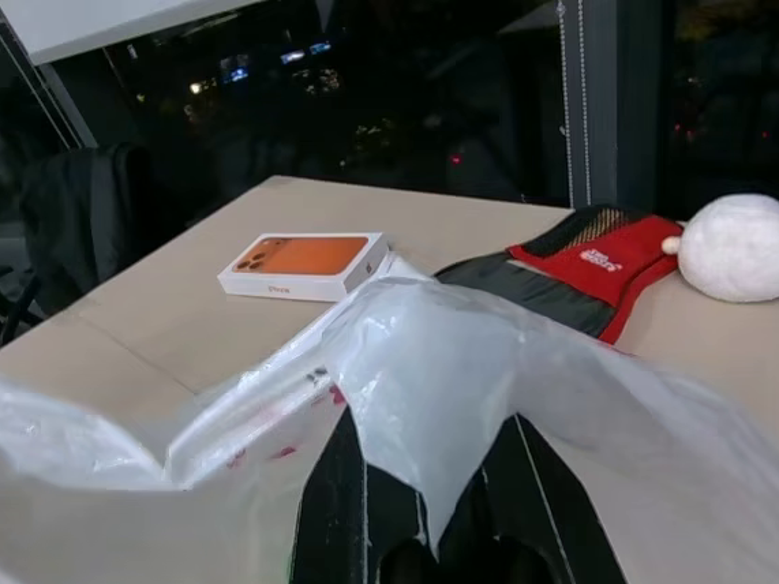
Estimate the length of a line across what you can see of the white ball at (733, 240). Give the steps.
Actual span ≈ 7.4 cm
Opposite edges: (733, 195), (733, 302)
Apparent span = 302 - 195 = 107 px
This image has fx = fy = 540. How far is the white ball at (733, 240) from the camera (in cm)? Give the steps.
Distance from the camera = focal length * actual span / apparent span = 540 * 7.4 / 107 = 37.3 cm
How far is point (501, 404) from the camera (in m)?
0.073
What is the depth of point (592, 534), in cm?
6.2
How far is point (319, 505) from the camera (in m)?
0.062
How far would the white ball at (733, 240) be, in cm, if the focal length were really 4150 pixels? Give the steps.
Distance from the camera = focal length * actual span / apparent span = 4150 * 7.4 / 107 = 287.0 cm
